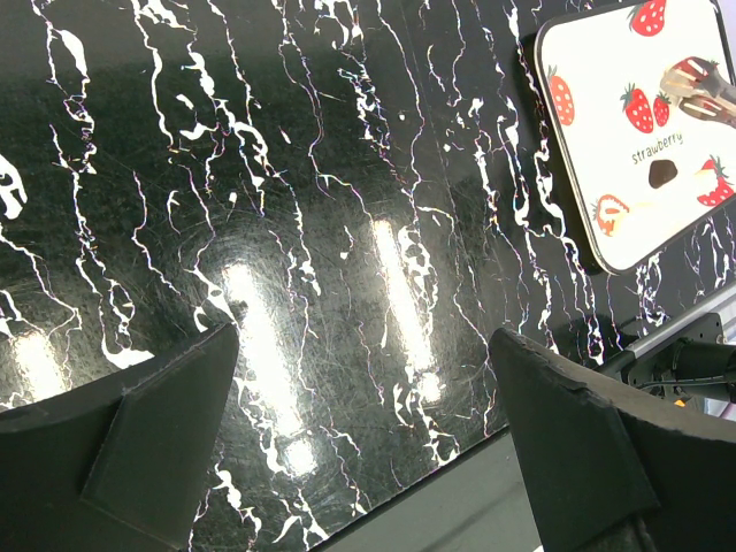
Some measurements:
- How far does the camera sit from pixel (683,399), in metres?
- The z-distance from the camera to pixel (683,399) is 0.522 metres.
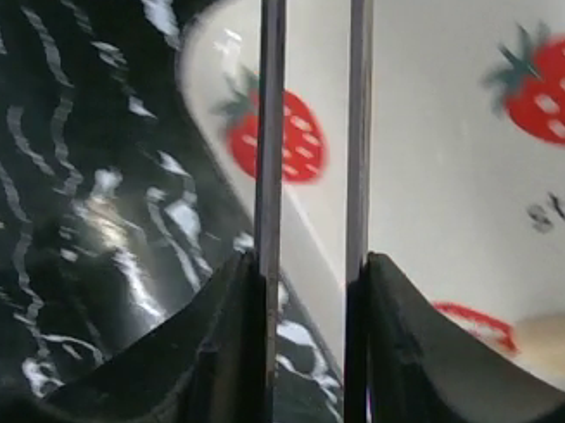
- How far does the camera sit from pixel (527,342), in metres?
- The z-distance from the camera to pixel (527,342) is 0.329 metres.
